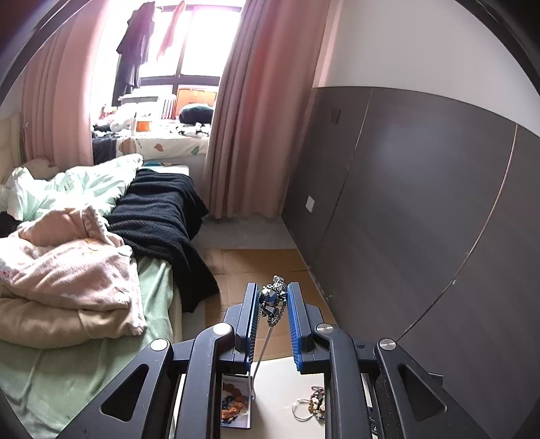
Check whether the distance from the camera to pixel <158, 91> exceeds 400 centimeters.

no

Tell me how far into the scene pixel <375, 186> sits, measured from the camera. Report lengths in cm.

roughly 81.1 centimeters

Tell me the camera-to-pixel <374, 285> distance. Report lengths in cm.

roughly 80.3 centimeters

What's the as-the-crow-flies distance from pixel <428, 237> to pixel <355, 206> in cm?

roughly 42.4 centimeters

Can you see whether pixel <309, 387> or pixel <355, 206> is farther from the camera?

pixel <355, 206>

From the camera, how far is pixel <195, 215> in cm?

roughly 109.6 centimeters

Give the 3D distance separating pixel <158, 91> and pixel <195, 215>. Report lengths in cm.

roughly 173.8 centimeters

